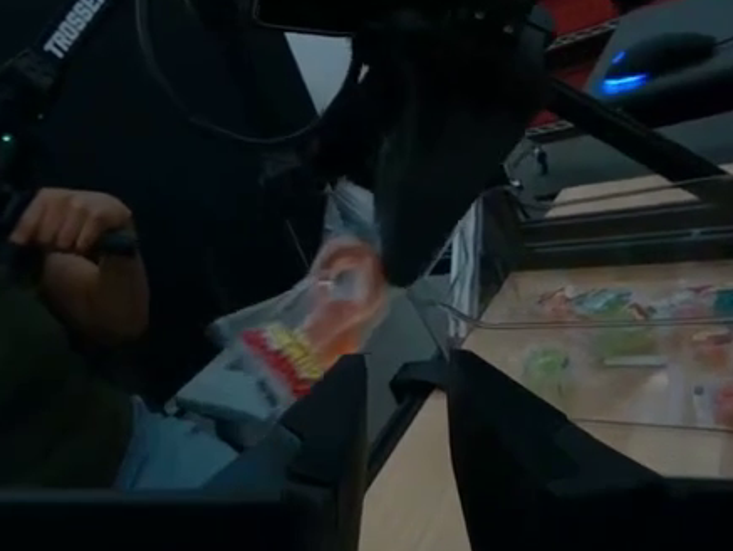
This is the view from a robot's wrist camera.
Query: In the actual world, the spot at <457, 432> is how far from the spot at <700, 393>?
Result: Roughly 12 in in a straight line.
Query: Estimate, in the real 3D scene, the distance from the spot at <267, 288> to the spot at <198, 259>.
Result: I get 16 in.
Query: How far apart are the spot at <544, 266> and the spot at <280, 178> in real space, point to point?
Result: Straight line: 12 in.
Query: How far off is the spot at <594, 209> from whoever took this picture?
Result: It's 23 in away.
